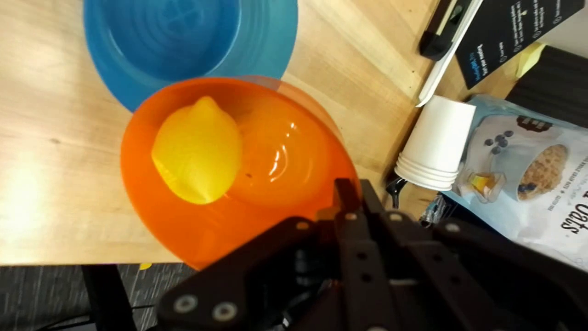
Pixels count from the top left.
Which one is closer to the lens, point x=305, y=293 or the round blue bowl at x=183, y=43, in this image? Point x=305, y=293, I think.
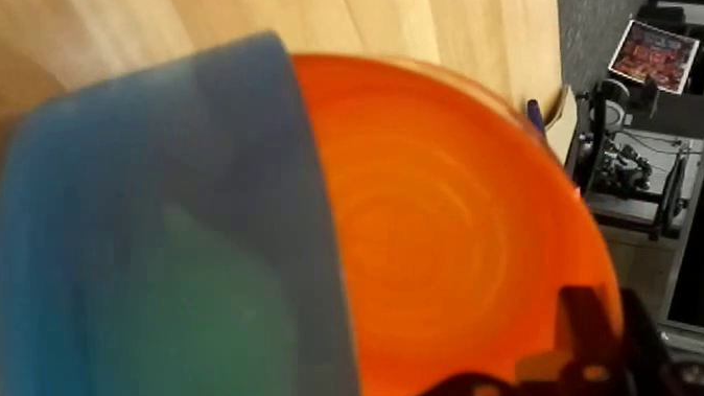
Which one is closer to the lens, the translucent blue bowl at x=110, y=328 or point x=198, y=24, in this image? The translucent blue bowl at x=110, y=328, I think.
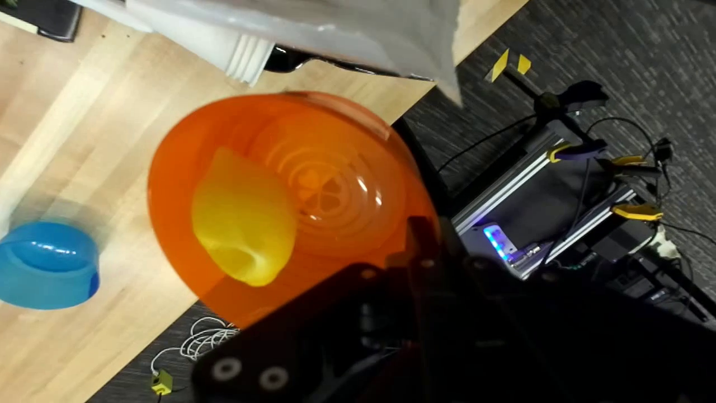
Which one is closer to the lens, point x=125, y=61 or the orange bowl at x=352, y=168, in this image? The orange bowl at x=352, y=168, I think.
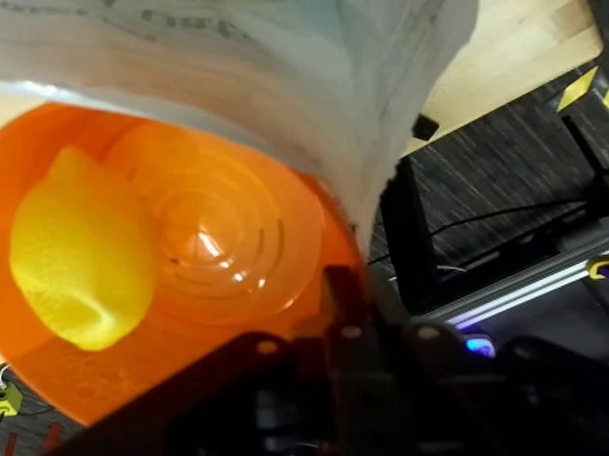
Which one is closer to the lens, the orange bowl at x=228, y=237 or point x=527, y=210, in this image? The orange bowl at x=228, y=237, I think.
